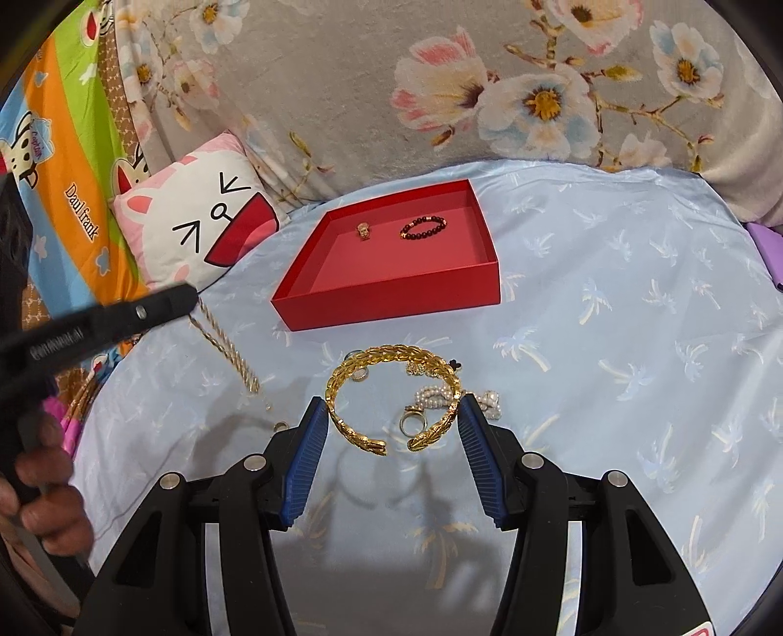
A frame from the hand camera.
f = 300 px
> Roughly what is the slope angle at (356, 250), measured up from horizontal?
3°
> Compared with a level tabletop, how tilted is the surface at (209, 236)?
71°
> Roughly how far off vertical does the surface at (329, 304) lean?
2°
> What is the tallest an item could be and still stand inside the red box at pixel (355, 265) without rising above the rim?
4.6 centimetres
